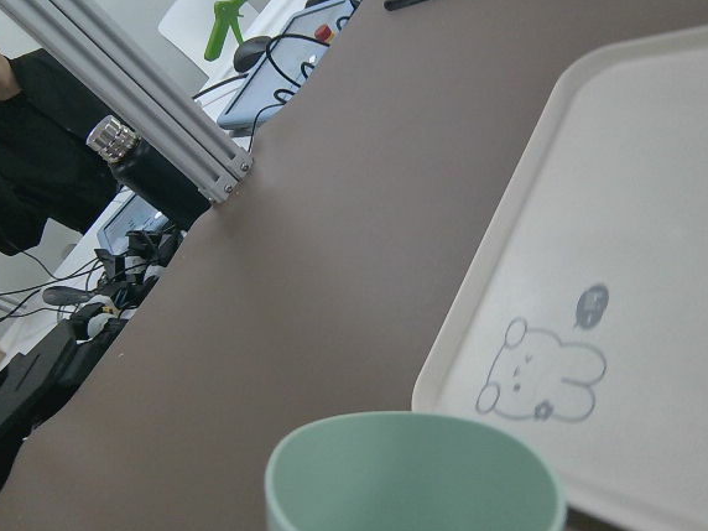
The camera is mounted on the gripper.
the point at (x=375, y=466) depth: 17.3 cm
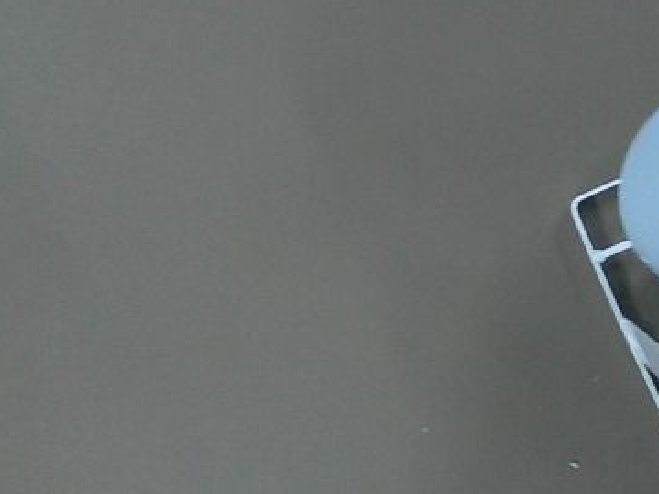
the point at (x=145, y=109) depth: 40.2 cm
